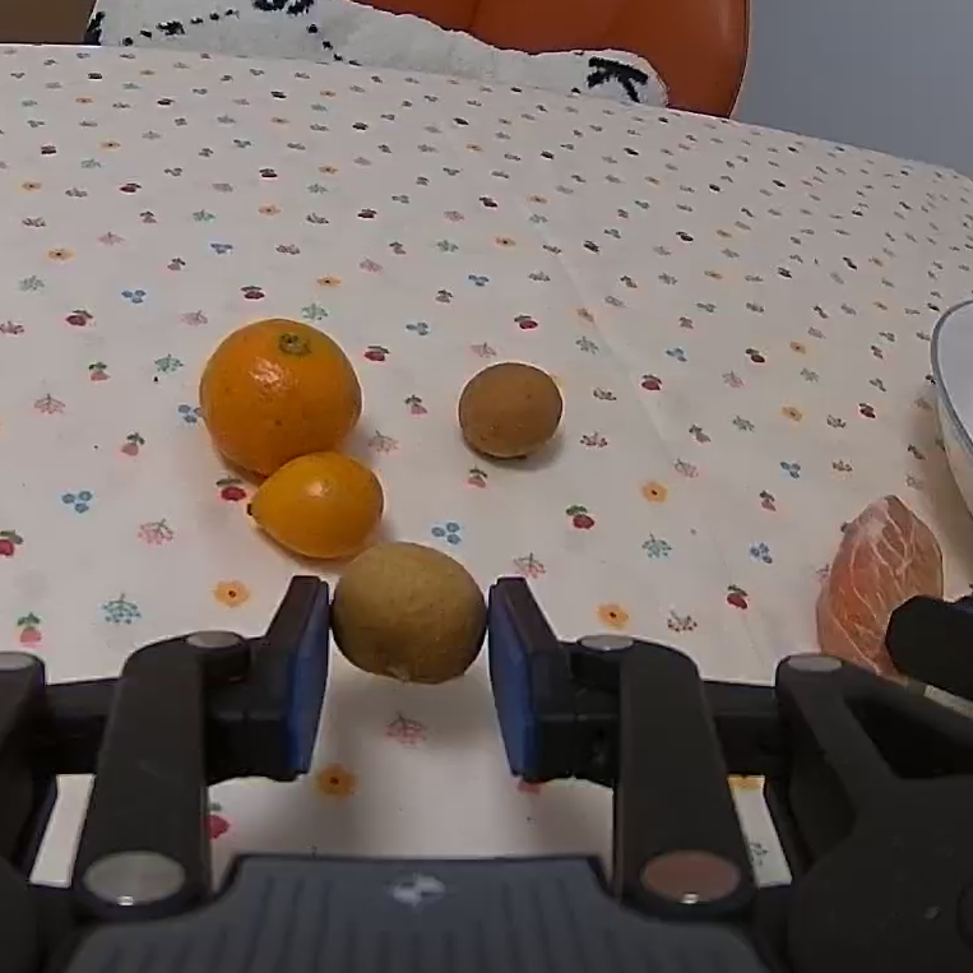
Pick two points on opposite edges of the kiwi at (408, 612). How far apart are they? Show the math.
Real size ≈ 2.3 cm
Endpoints: (396, 679), (422, 546)
Size in pixels = sqrt((422 - 396)^2 + (679 - 546)^2) = 136 px
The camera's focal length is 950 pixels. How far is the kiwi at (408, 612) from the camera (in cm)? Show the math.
Distance from the camera = focal length * real size / size in pixels = 950 * 2.3 / 136 = 16.1 cm
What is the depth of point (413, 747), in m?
0.180
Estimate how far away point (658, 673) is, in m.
0.099
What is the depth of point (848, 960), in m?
0.048
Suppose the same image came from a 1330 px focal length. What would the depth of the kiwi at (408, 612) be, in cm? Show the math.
Distance from the camera = focal length * real size / size in pixels = 1330 * 2.3 / 136 = 22.5 cm
